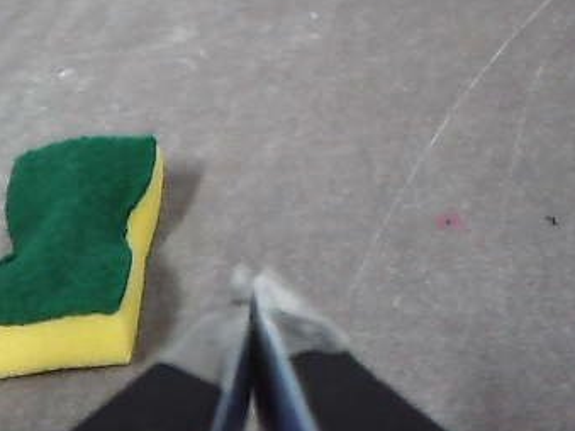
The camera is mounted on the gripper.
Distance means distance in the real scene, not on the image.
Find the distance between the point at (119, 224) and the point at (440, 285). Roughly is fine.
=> They're about 13 cm apart.
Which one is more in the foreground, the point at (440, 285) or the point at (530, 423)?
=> The point at (530, 423) is nearer.
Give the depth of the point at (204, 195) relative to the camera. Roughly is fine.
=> About 34 cm.
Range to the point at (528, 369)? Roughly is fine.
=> Its depth is about 25 cm.
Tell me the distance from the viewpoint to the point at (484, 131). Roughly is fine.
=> 34 cm.
